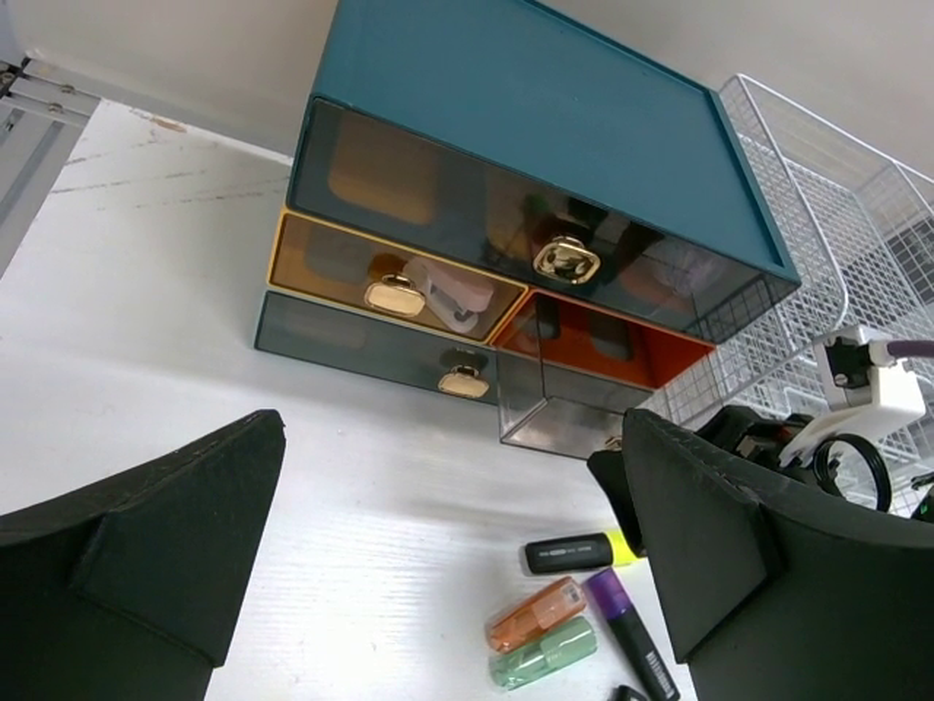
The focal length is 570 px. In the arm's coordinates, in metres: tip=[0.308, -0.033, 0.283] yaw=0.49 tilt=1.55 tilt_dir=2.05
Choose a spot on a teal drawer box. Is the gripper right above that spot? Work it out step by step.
Teal drawer box: pixel (299, 329)
Where the gripper would land: (281, 634)
Error right in the picture ~ -0.032 m (measured parallel to the ground, though from here the point appears right of the landing spot)
Error up in the picture ~ 0.193 m
Picture right, in the arm's axes = (cos(yaw), sin(yaw)) = (cos(0.49), sin(0.49)) = (0.882, 0.471)
Picture up, in the arm's axes = (-sin(yaw), cos(yaw)) = (-0.471, 0.882)
Move = error right * picture right + error up * picture up = -0.032 * (0.882, 0.471) + 0.193 * (-0.471, 0.882) = (-0.119, 0.155) m
Goal = tip + move = (0.308, -0.033) + (-0.119, 0.155) = (0.189, 0.122) m
Length of the move = sqrt((-0.119)**2 + 0.155**2) = 0.195 m
Lined up (within 0.02 m)? 0.195 >= 0.02, so no
